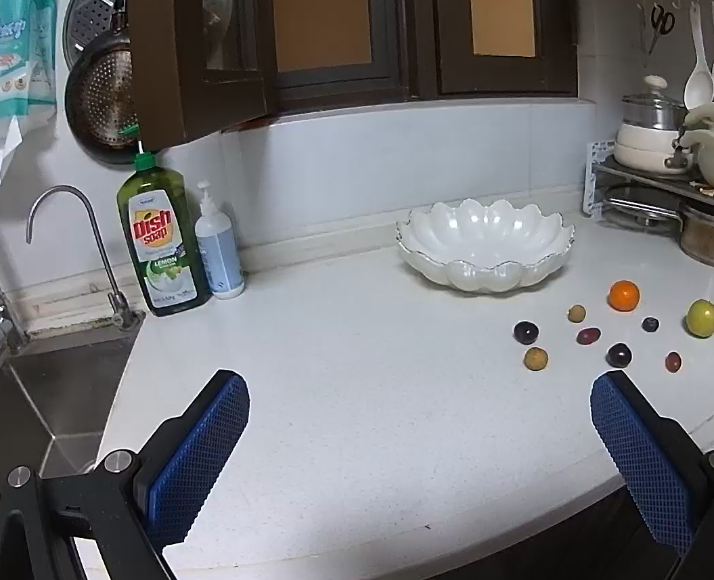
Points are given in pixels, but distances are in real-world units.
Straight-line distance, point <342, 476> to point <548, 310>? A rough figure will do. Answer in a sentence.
The 3D distance between point <342, 476> and point <548, 310> comes to 35 cm.
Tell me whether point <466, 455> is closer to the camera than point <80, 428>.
Yes
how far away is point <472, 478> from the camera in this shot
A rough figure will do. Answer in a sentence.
The range from the camera to point <472, 478> is 31 cm.
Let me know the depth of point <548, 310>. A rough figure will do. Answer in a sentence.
Point <548, 310> lies at roughly 51 cm from the camera.
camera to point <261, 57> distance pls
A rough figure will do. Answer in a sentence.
Measured from the camera, point <261, 57> is 57 cm away.
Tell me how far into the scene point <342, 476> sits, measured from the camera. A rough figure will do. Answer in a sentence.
From where the picture was taken, point <342, 476> is about 33 cm away.
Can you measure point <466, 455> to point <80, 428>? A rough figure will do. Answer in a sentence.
The real-world distance between point <466, 455> and point <80, 428> is approximately 49 cm.
